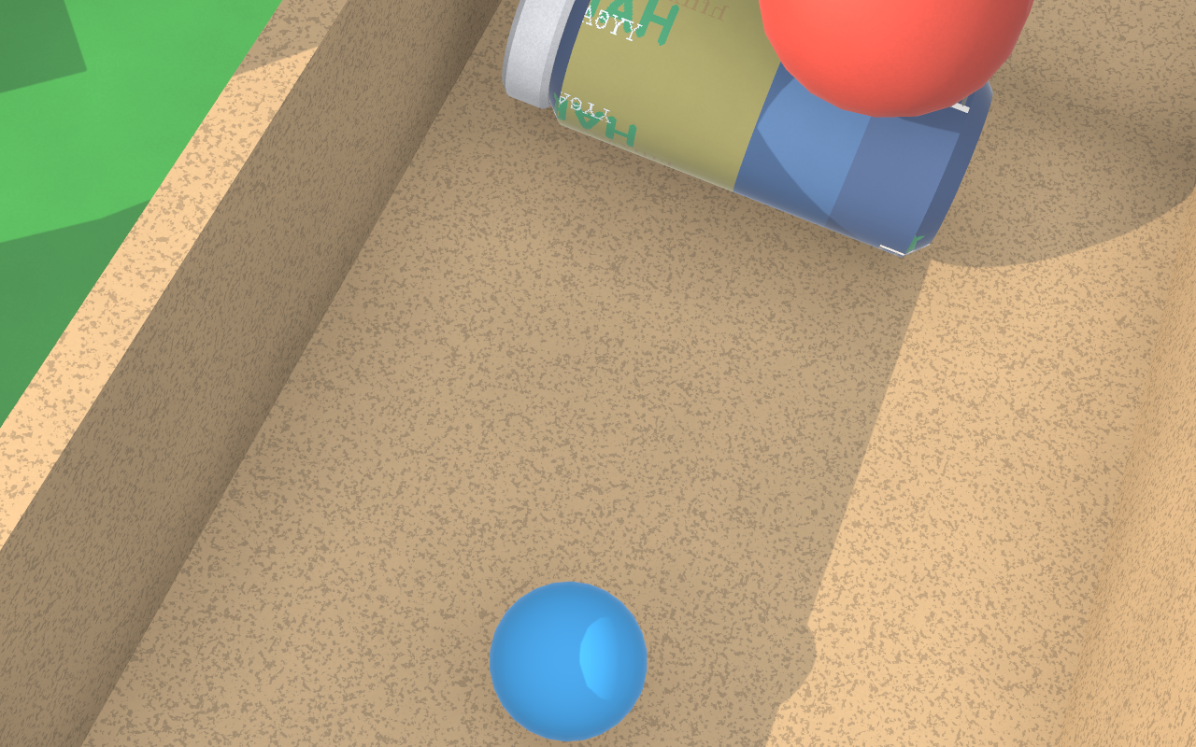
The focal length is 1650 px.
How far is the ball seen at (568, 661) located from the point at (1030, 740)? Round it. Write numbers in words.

Thirteen centimetres.

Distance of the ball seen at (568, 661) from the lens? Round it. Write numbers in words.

Forty centimetres.

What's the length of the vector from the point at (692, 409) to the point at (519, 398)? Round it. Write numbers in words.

Five centimetres.

